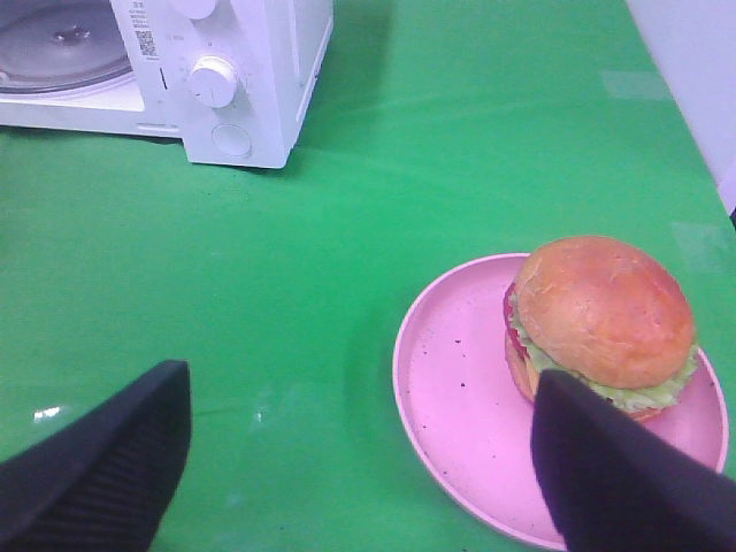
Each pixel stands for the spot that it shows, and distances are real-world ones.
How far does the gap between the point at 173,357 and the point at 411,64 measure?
1.412 feet

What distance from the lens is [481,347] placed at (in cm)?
43.1

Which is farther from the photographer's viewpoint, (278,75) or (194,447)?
(278,75)

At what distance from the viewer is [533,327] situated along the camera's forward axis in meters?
0.362

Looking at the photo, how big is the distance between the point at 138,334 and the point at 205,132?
180 millimetres

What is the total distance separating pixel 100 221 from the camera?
0.504m

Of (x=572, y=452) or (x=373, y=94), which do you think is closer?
(x=572, y=452)

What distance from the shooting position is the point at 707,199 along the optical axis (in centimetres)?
53.4

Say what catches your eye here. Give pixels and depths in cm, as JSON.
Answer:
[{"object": "pink plate", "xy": [461, 401], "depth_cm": 40.2}, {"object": "burger", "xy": [600, 321], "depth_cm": 34.2}]

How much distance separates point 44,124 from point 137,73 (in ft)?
0.500

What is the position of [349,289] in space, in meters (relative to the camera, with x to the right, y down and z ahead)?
(-0.016, 0.027, 0.462)

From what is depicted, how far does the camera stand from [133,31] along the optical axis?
437 mm

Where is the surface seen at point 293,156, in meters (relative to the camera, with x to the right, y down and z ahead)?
(-0.072, -0.096, 0.559)

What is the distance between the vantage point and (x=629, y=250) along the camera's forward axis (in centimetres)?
37.2

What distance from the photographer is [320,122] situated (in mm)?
596

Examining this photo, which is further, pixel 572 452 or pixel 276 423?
pixel 276 423

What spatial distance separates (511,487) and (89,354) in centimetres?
30.8

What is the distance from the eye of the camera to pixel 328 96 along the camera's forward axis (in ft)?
2.056
